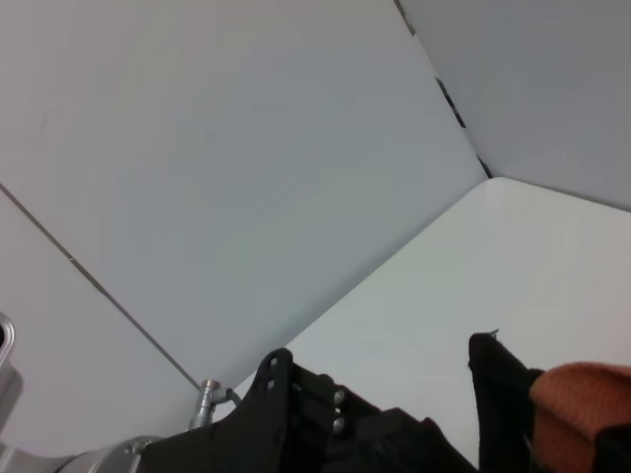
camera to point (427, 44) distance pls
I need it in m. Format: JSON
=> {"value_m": 0.670}
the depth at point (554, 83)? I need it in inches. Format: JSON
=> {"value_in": 20.8}
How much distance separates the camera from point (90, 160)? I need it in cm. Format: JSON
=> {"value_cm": 60.6}
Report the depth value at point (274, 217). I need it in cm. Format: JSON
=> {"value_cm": 68.2}
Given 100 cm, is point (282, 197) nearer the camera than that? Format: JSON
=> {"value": true}
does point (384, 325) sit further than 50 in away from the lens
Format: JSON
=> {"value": false}
